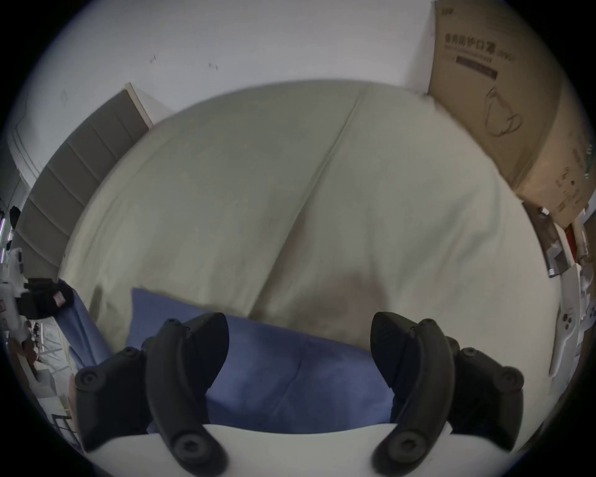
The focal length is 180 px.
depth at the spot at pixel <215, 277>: 14.4 cm
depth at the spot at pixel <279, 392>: 9.0 cm
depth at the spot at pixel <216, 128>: 32.3 cm
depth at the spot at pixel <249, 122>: 30.6 cm
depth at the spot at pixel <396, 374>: 6.1 cm
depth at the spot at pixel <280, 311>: 12.3 cm
